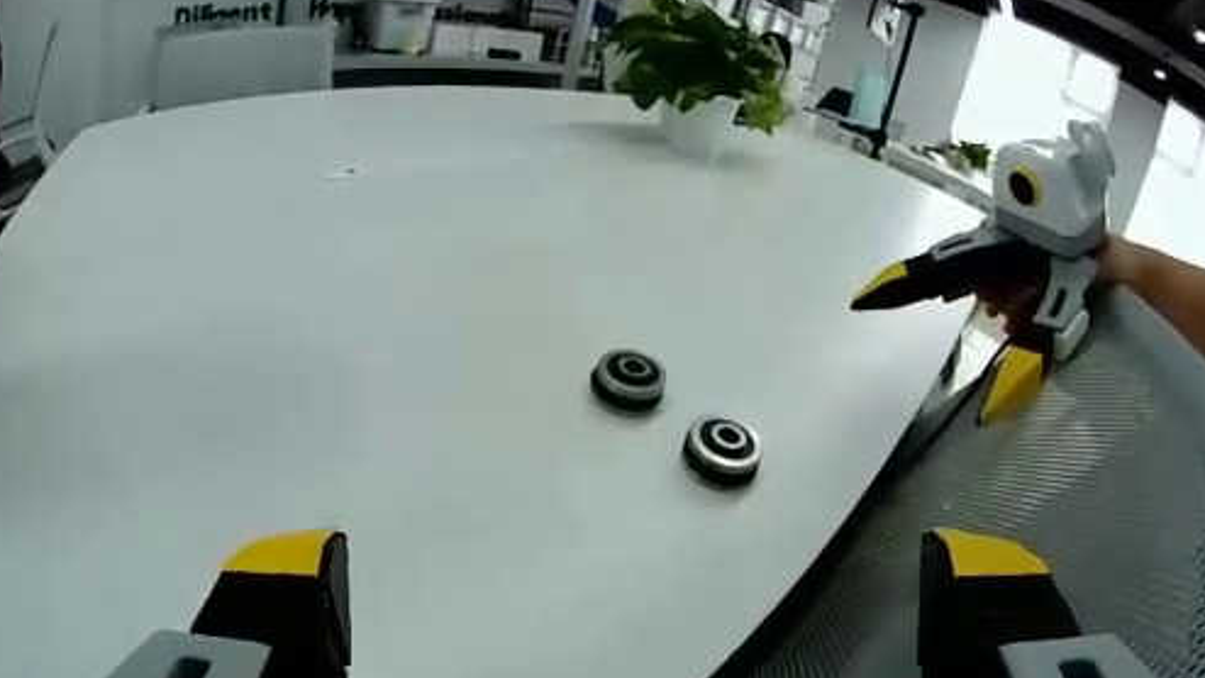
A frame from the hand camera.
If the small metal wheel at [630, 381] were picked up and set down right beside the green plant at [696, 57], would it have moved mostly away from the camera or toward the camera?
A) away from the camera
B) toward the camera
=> A
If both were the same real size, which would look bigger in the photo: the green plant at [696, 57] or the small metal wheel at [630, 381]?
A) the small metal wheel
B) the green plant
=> A
